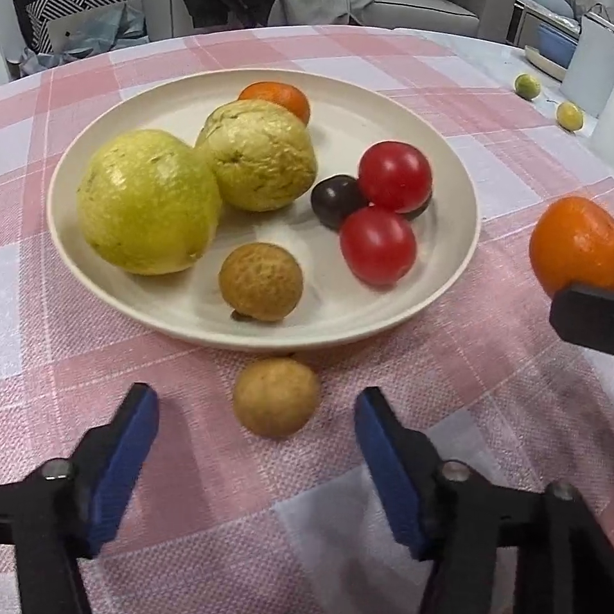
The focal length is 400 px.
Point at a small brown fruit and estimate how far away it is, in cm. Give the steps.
Location: (274, 392)
Edges: (232, 398), (320, 398)
Size in pixels = 320 - 232 = 88 px
Actual size ≈ 2.5 cm
Distance from the camera = focal length · actual size / size in pixels = 400 · 2.5 / 88 = 11.4 cm
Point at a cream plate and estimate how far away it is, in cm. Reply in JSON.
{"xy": [338, 311], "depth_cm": 14.5}
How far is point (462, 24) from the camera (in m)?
1.061
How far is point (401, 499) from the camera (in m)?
0.072
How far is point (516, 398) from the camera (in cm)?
12.4
